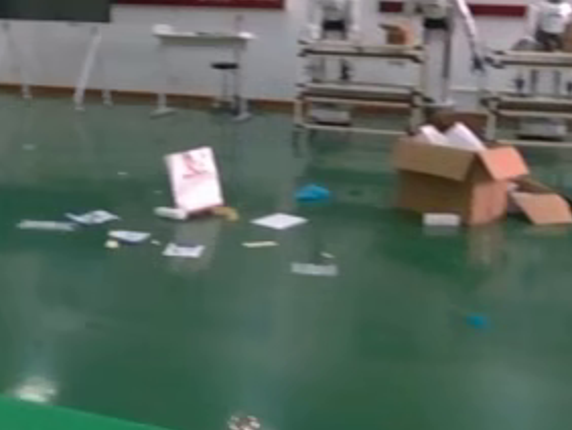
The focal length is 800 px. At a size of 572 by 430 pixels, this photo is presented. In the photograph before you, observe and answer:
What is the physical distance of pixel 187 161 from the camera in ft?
13.304

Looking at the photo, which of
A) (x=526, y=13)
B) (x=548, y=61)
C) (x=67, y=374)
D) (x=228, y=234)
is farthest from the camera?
(x=526, y=13)

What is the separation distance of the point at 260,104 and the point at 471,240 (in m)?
3.933

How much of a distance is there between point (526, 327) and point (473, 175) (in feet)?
4.155

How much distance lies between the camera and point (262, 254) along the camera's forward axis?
12.213ft

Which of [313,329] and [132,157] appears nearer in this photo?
[313,329]

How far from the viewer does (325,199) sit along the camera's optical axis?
4.769 m

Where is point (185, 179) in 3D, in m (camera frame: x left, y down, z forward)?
(0.519, -0.185, 4.081)

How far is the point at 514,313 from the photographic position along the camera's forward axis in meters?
3.221

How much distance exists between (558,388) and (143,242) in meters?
1.985

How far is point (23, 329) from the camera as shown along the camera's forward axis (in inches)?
107.50

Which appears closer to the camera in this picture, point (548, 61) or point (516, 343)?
point (516, 343)

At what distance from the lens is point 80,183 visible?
15.685ft

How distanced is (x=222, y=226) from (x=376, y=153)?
239.8cm

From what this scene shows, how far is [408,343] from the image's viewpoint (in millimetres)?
2862

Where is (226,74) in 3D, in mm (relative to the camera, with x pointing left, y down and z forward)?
(588, -1380, 7706)

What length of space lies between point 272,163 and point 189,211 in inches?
57.36

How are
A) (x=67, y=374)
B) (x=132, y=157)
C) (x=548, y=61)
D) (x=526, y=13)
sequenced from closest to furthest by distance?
(x=67, y=374) < (x=132, y=157) < (x=548, y=61) < (x=526, y=13)

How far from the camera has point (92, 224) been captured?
401.2 centimetres

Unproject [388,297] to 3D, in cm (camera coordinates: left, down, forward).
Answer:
(-41.6, 33.3, 330.0)

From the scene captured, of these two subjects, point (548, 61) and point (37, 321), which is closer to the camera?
point (37, 321)

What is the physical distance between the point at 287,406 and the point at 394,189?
9.505ft

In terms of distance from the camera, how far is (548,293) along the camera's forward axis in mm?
3455
